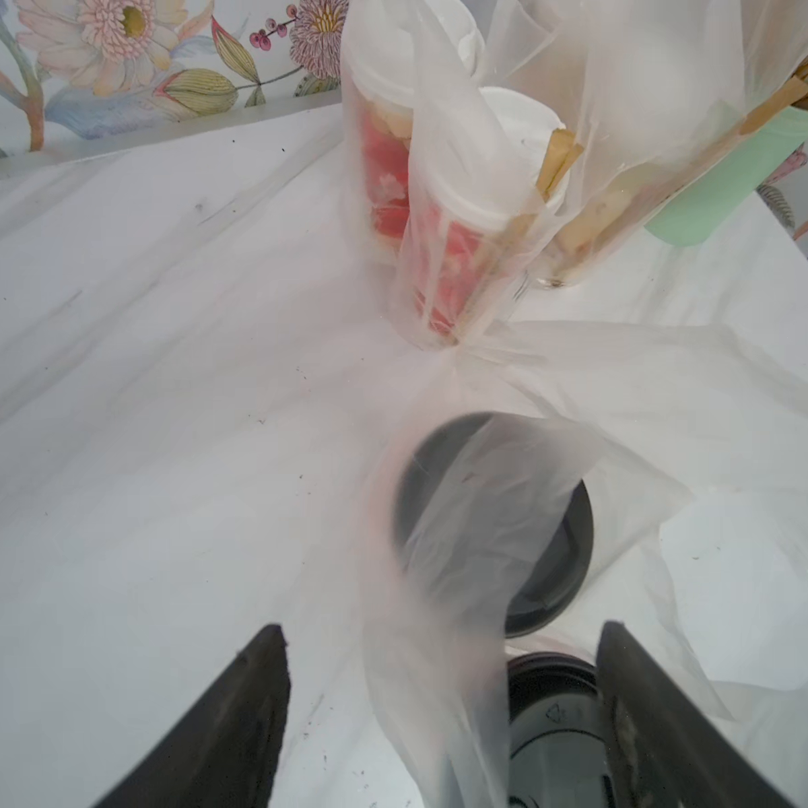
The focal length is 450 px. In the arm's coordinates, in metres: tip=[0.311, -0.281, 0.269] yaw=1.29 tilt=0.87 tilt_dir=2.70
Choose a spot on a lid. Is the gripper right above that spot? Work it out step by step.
Lid: pixel (376, 31)
Going straight down, the gripper lands at: (379, 608)
Gap right in the picture ≈ -0.027 m
Gap up in the picture ≈ 0.293 m
Picture right, in the arm's axes = (cos(yaw), sin(yaw)) = (cos(1.29), sin(1.29)) = (0.277, 0.961)
Picture up, in the arm's axes = (-sin(yaw), cos(yaw)) = (-0.961, 0.277)
Move = gap right × picture right + gap up × picture up = -0.027 × (0.277, 0.961) + 0.293 × (-0.961, 0.277) = (-0.289, 0.055) m
New position = tip + move = (0.311, -0.281) + (-0.289, 0.055) = (0.022, -0.226) m
Distance to move = √((-0.289)² + 0.055²) = 0.294 m
Lined up (within 0.02 m)? 0.294 ≥ 0.02, so no
